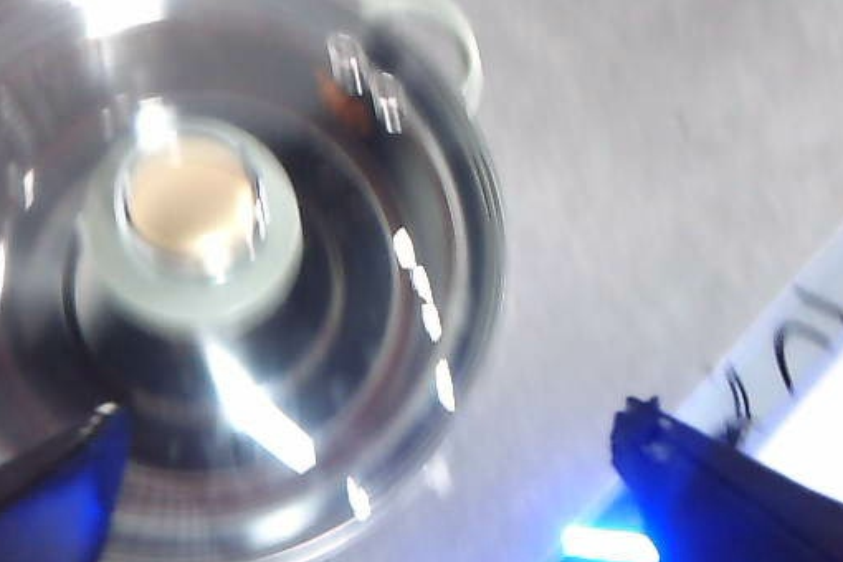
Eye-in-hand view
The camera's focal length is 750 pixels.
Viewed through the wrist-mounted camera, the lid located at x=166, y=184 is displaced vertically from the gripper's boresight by 0.6 inches up.
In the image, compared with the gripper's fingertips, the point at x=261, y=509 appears lower.
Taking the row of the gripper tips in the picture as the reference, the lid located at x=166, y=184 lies above it.
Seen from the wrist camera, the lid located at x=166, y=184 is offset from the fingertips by 2.6 inches left.
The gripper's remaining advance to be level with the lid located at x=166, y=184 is 4.6 inches.
